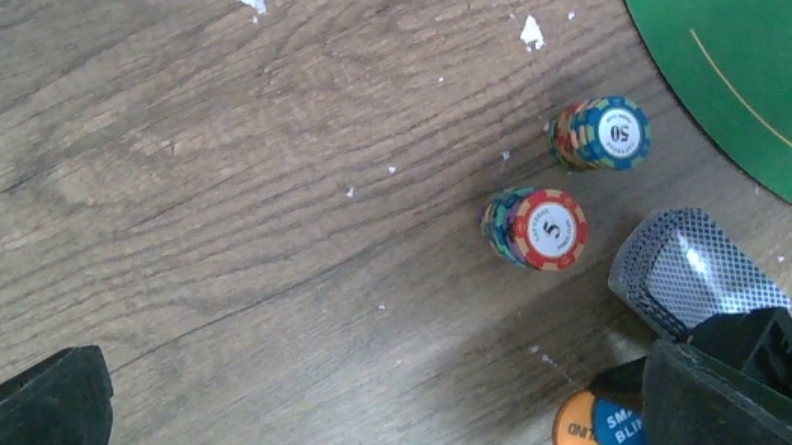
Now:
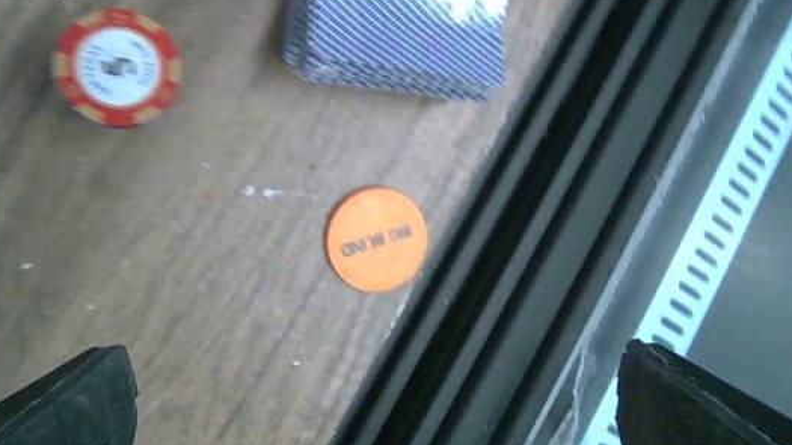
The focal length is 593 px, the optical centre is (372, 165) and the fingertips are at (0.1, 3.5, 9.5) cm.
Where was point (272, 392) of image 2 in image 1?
out of view
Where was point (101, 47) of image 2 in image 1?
[550, 213]
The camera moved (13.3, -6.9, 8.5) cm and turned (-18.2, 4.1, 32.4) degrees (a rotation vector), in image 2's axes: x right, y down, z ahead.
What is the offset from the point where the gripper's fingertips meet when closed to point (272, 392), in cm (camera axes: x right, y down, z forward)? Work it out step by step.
Same point in image 1: out of view, so can't triangulate
Estimated depth ≈ 26.5 cm
Right of the camera = (x - centre x) * depth / focal length = (272 - 372) * 26.5 / 593 = -4.5 cm
Down from the camera = (y - centre y) * depth / focal length = (392 - 165) * 26.5 / 593 = 10.1 cm
Offset = (right, down, depth) - fingertips = (-4.5, 10.1, 26.5) - (0.1, 3.5, 9.5) = (-4.6, 6.6, 17.0) cm
If I closed now, would that point be between the fingertips? no
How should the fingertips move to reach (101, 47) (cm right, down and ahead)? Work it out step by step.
Same point in image 1: (550, 213)
Lens distortion: small
With the camera's turn undone = (550, 213) rotated by (18.2, -4.1, -32.4) degrees = (459, -63)
Parallax in x = 459 - 101 = 358 px
Pixels from centre = 459 - 372 = 87 px
Depth = (focal length * move right - pixels from centre * move ahead) / parallax = (593 * 13.3 - 87 * 8.5) / 358 = (7886.9 - 739.5) / 358 = 7147.4 / 358 = 20.0 cm
Right of the camera = (x - centre x) * depth / focal length = (101 - 372) * 20.0 / 593 = -9.1 cm
Down from the camera = (y - centre y) * depth / focal length = (47 - 165) * 20.0 / 593 = -4.0 cm
Offset = (right, down, depth) - fingertips = (-9.1, -4.0, 20.0) - (0.1, 3.5, 9.5) = (-9.2, -7.5, 10.5) cm
If I closed now, would that point be between the fingertips? no
